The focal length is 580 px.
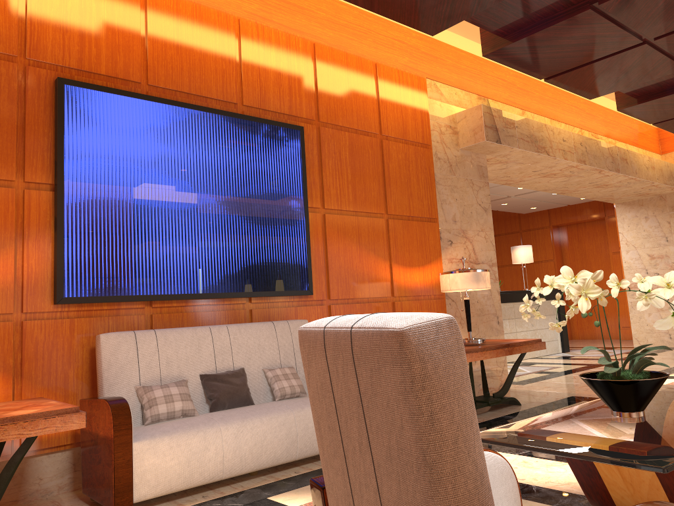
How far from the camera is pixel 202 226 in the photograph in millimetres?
4278

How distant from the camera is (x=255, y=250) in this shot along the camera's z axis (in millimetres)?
4546

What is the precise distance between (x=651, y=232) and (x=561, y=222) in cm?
282

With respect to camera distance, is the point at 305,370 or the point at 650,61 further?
the point at 650,61

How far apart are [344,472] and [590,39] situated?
17.0 feet

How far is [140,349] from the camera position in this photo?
362 centimetres

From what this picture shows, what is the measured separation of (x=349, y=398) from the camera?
3.76 feet

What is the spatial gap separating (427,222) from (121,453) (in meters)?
3.86

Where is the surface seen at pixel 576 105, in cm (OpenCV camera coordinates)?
(360, -186, 877)

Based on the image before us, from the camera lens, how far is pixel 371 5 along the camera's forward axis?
4475 mm

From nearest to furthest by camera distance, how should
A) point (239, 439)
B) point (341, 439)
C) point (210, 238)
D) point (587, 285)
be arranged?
point (341, 439), point (587, 285), point (239, 439), point (210, 238)

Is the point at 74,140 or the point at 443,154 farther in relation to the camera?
the point at 443,154

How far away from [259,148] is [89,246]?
1574 mm

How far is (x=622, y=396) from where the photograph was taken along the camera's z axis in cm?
227

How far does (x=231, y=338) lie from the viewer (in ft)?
13.3

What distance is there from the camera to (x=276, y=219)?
186 inches

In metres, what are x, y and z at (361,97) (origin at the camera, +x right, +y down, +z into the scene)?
(0.24, -1.29, 5.67)

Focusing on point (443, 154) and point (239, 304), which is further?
point (443, 154)

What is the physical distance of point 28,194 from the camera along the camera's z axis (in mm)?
3586

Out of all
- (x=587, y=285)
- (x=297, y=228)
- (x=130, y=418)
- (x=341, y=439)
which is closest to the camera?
(x=341, y=439)

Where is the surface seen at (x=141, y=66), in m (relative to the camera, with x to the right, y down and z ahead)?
(-1.41, -1.18, 4.20)

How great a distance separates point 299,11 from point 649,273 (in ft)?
28.6

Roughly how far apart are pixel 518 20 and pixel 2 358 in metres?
4.65
